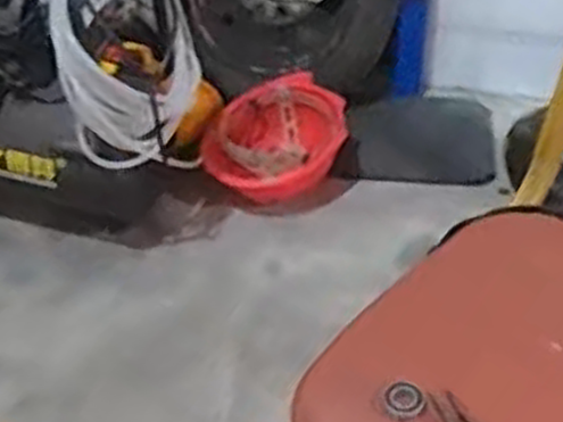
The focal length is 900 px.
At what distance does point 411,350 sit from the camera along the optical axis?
0.734m

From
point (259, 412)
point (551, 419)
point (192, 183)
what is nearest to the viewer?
point (551, 419)

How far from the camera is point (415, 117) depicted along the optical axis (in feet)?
5.561

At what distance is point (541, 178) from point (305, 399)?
1.214 feet

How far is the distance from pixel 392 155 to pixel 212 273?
48.2cm

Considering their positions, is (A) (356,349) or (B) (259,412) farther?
(B) (259,412)

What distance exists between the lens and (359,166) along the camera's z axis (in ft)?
5.724

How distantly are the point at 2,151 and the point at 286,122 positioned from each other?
473 mm

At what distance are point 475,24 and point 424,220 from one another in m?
0.385

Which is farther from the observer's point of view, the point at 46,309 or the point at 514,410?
the point at 46,309

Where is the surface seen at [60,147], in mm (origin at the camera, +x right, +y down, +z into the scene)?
(-313, -89, 1316)

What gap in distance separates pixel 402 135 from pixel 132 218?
54.8 cm

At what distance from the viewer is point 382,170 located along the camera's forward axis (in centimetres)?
171.8

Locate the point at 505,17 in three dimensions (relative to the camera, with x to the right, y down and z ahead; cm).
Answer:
(39.0, -33.5, 157.7)

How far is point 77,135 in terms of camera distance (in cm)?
126.9

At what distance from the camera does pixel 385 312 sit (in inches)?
30.28

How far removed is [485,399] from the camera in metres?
0.701

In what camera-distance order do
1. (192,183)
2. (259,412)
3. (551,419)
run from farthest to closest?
(192,183), (259,412), (551,419)

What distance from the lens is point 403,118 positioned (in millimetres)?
1696

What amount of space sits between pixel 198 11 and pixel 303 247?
1.710ft

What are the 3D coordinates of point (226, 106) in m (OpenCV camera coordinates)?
(-0.091, -0.175, 1.547)

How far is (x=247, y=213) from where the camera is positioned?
1.499 meters
